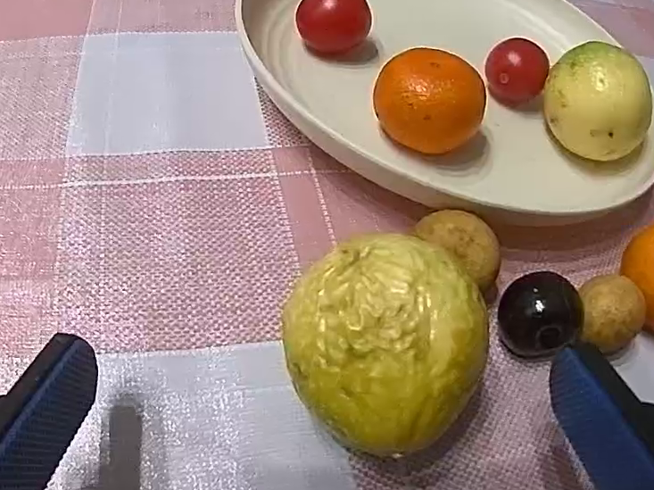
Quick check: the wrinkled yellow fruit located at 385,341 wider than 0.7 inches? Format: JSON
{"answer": true}
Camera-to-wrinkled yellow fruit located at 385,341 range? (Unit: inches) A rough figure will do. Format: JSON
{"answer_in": 4}
